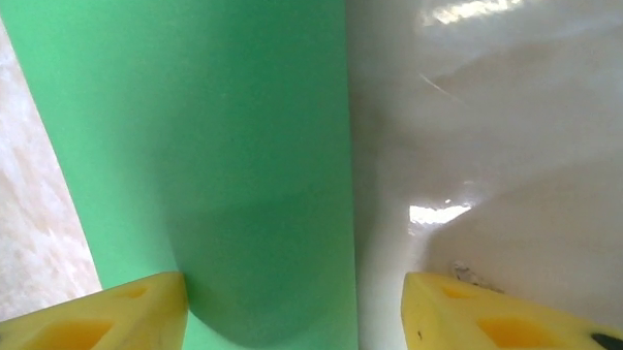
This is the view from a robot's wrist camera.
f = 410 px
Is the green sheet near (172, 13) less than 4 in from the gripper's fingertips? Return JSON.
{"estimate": true}
